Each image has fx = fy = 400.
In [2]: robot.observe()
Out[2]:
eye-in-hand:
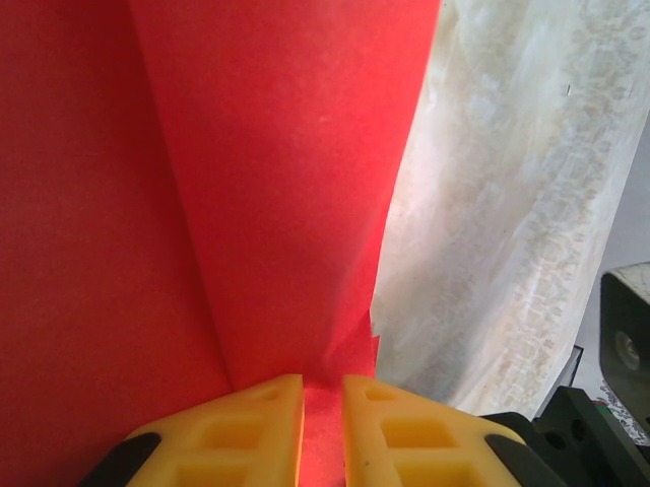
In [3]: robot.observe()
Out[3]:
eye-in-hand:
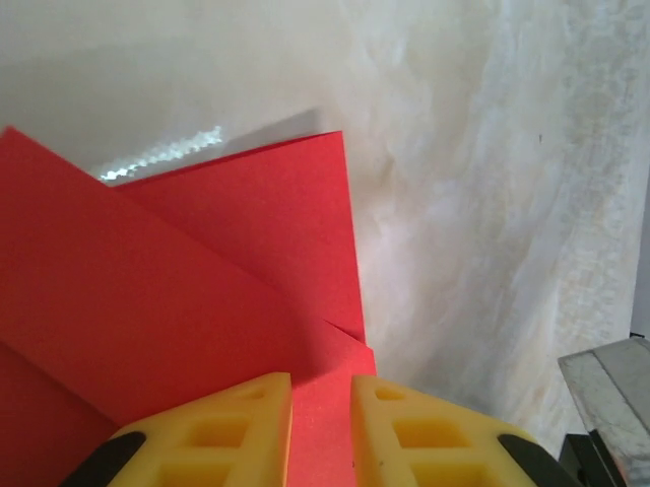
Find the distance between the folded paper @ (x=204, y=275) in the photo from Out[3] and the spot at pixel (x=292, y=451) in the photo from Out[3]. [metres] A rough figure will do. 0.05
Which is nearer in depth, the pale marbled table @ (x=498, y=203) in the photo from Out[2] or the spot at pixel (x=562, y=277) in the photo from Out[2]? pale marbled table @ (x=498, y=203) in the photo from Out[2]
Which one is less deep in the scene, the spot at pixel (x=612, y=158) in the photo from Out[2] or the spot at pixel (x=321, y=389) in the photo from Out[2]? spot at pixel (x=321, y=389) in the photo from Out[2]
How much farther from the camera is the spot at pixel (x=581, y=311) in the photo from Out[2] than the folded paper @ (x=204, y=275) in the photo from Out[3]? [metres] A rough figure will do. 0.37
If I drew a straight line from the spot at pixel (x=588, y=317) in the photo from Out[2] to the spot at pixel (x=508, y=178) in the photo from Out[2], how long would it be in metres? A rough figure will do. 0.50
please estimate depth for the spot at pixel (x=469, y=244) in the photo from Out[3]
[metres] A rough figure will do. 0.15
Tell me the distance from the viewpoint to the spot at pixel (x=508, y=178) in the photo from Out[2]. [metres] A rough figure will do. 0.15
